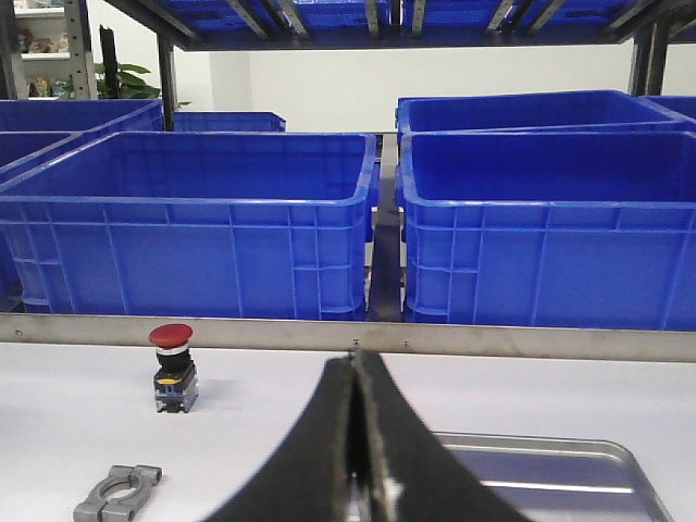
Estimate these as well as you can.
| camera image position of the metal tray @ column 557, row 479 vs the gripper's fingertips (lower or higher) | lower |
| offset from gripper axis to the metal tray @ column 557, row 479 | right: 15.5 centimeters, then down: 23.4 centimeters |
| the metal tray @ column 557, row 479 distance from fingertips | 35.9 centimeters |
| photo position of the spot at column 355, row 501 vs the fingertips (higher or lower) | lower |
